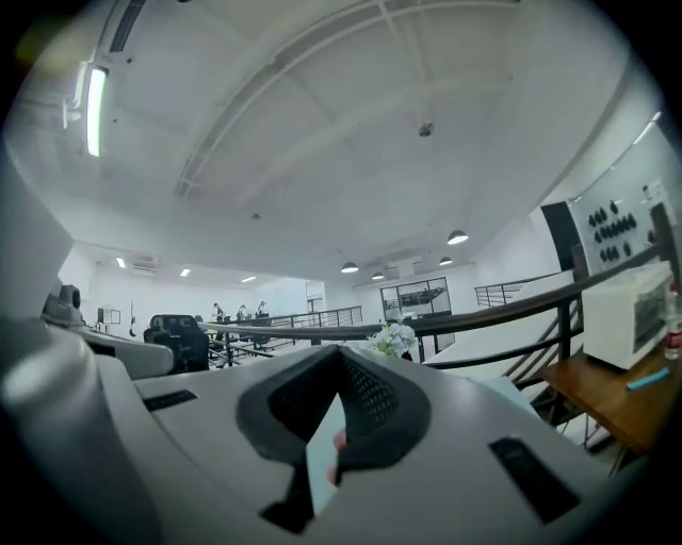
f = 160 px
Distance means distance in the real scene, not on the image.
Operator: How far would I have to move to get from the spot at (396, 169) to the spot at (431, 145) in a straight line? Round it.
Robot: My estimate is 72 cm.
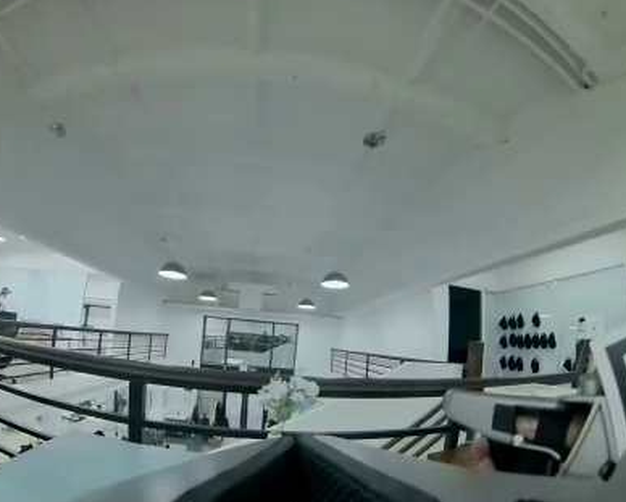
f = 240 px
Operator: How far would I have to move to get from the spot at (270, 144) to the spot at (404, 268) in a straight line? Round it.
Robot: My estimate is 270 cm.
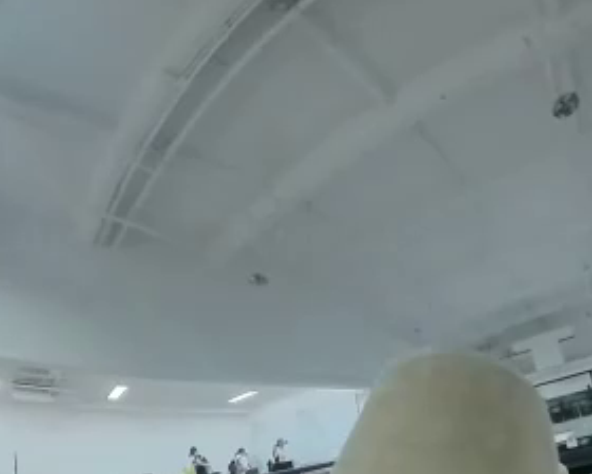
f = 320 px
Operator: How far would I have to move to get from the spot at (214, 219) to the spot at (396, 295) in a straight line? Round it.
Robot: My estimate is 248 cm.
